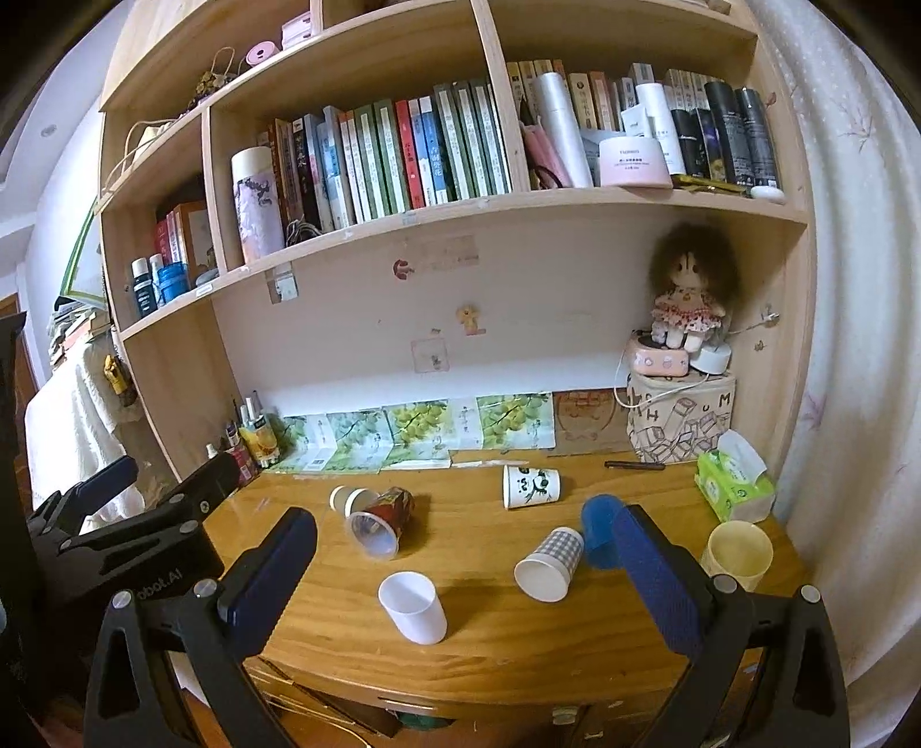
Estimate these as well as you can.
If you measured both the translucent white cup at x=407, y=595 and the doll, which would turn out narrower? The translucent white cup.
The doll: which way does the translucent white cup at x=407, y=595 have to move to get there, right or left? Right.
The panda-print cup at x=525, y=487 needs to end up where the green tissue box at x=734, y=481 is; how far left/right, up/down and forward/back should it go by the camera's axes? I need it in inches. Right 12.1 in, up 0.5 in and back 4.9 in.
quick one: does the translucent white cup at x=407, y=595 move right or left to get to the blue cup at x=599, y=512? Right.
